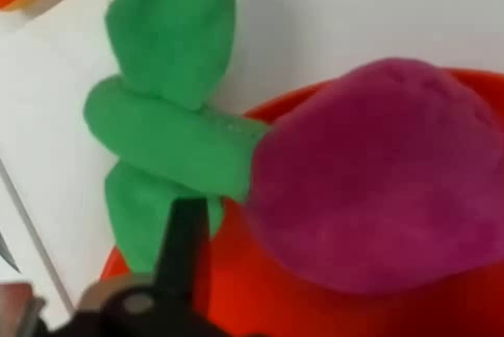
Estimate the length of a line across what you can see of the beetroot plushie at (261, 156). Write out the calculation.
Real size ≈ 9.3 cm
Edge pixels: (110, 78), (474, 267)
Size in pixels = sqrt((474 - 110)^2 + (267 - 78)^2) = 410 px
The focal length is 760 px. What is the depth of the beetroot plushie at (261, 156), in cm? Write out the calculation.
Distance = focal length * real size / size in pixels = 760 * 9.3 / 410 = 17.2 cm
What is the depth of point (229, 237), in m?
0.202
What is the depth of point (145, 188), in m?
0.189
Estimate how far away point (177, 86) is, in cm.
17.0
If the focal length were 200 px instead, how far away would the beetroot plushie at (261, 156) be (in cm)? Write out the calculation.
Distance = focal length * real size / size in pixels = 200 * 9.3 / 410 = 4.5 cm
